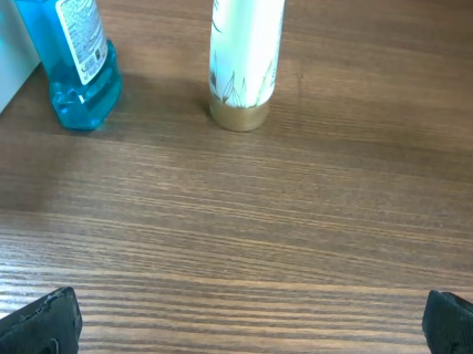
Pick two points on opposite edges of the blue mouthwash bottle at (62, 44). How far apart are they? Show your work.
True size: about 4.2 cm
Edges: (39, 55), (102, 27)
Size in pixels = sqrt((102 - 39)^2 + (55 - 27)^2) = 69 px
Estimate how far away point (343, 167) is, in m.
0.272
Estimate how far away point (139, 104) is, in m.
0.286
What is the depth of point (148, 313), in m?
0.194
